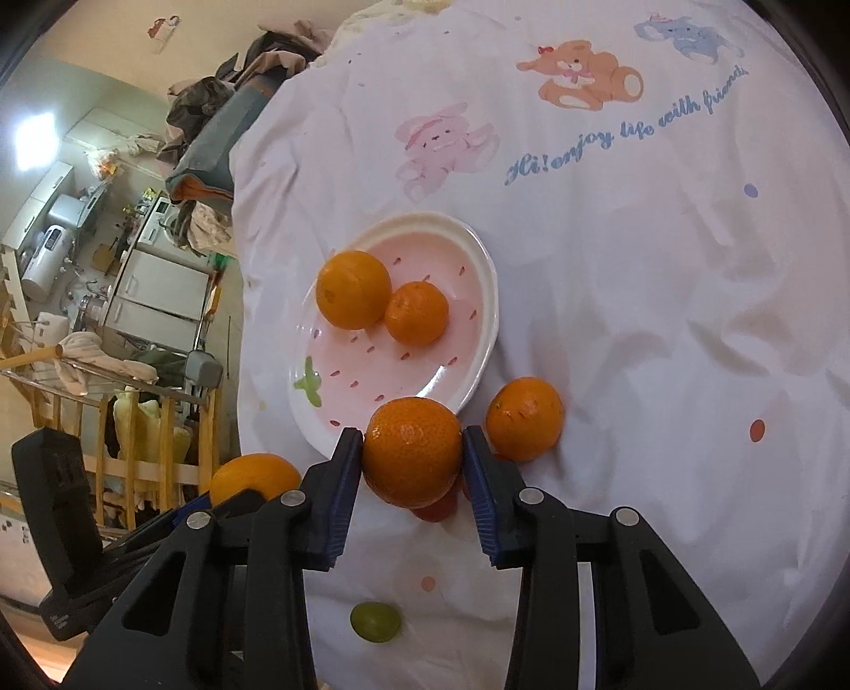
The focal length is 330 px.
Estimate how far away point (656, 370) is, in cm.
13.0
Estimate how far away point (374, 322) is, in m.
0.272
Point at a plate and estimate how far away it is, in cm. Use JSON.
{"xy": [343, 374], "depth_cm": 27.5}
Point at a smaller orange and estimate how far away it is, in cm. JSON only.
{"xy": [417, 312], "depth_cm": 21.0}
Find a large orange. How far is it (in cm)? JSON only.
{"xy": [411, 446], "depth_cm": 11.2}
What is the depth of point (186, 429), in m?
1.619
